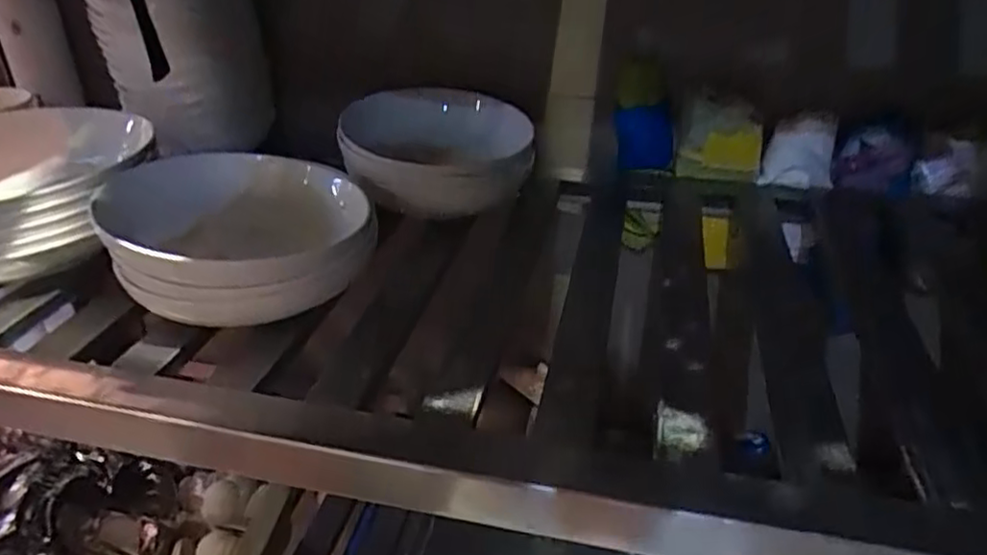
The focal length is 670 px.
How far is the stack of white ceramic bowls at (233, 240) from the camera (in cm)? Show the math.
Opposite edges: (91, 224), (377, 224)
Physical size ≈ 23.8 cm
Size in pixels = 377 − 91 = 286 px
Distance from the camera = focal length × physical size / size in pixels = 670 × 23.8 / 286 = 55.8 cm
